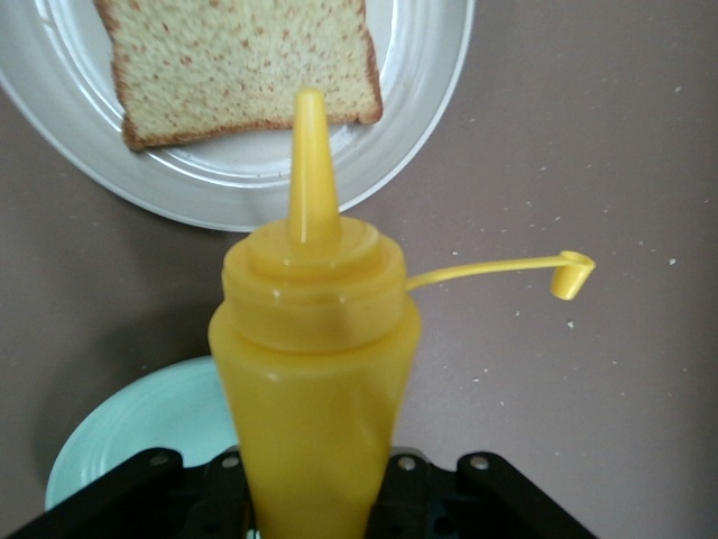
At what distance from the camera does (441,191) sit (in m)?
0.25

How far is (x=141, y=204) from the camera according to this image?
19.6 cm

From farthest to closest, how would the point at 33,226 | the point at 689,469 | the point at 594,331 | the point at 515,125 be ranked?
the point at 689,469
the point at 594,331
the point at 515,125
the point at 33,226

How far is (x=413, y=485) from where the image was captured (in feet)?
0.35

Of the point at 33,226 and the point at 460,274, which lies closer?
the point at 33,226

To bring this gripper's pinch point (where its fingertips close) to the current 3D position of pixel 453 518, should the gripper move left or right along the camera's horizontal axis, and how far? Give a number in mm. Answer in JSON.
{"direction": "right", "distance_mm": 32}

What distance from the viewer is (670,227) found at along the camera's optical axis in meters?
0.30

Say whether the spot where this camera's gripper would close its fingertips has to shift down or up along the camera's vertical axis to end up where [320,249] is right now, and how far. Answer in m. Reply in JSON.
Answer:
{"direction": "up", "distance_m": 0.066}

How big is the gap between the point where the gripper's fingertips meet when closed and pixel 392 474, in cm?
5.5

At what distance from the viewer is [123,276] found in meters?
0.23

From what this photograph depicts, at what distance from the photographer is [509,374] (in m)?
0.32

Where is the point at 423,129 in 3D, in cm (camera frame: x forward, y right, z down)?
(21.3, 3.0, -6.9)

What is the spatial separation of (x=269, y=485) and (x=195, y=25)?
177mm

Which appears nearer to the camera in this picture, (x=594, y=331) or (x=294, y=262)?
(x=294, y=262)

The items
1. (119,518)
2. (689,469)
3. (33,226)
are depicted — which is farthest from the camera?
(689,469)

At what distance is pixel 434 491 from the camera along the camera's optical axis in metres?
0.10

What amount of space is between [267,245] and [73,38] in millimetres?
139

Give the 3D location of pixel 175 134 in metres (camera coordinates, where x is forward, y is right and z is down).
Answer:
(0.191, -0.083, -0.061)

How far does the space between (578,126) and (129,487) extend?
280 millimetres

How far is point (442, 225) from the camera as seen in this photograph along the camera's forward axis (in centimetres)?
26.1

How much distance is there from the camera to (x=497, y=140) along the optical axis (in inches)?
9.86

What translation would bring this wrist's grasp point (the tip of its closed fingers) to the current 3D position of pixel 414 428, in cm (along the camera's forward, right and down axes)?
(14.7, 4.9, 5.3)

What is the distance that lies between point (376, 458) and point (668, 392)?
368 mm

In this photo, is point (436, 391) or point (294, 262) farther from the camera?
point (436, 391)

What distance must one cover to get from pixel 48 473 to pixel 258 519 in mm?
240

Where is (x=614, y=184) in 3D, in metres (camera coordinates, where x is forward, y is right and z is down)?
(0.280, 0.164, -0.056)

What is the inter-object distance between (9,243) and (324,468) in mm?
206
